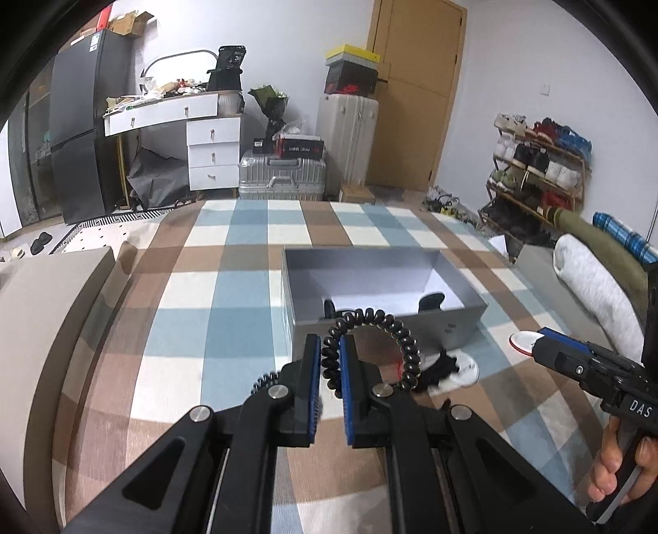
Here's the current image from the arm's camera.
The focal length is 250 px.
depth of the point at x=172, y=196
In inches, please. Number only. 53.8
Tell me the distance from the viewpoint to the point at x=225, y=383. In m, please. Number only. 0.180
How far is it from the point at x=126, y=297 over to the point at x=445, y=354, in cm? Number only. 35.4
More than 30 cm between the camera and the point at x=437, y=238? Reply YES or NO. YES
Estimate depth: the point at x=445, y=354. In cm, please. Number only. 22.3
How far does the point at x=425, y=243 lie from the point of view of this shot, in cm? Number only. 42.8
